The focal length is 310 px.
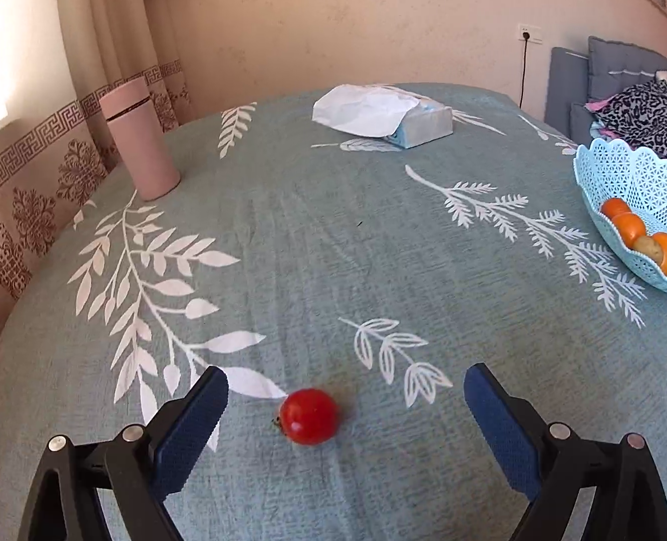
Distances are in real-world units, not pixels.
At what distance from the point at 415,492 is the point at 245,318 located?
0.489 feet

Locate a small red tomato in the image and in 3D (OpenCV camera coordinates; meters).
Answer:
[309,417], at (-0.012, 0.068, 0.132)

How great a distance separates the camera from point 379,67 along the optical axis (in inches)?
41.05

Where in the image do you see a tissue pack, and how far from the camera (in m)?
[389,117], 0.313 m

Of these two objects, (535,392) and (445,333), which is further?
(445,333)

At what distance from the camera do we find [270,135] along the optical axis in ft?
1.358

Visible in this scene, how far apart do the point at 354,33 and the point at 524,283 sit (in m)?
1.189

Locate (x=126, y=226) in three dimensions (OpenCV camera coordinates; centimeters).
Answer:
(-24.7, -5.5, 30.6)

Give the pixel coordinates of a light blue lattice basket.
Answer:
[659,187]

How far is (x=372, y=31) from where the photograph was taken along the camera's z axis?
0.931 m

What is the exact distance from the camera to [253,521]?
10.8 cm

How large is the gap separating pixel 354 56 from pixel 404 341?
1.211 m

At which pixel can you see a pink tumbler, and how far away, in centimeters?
[141, 147], 30.5 centimeters

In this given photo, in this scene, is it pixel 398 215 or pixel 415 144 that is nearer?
pixel 398 215

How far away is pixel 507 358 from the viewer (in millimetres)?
155

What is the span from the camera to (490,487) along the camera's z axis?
10.6cm

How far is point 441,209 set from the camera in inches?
10.05

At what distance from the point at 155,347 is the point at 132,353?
2.2 cm

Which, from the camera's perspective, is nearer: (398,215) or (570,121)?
(398,215)

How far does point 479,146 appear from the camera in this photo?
1.111 ft

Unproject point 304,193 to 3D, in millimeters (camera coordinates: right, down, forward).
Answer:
(-29, -75, 296)
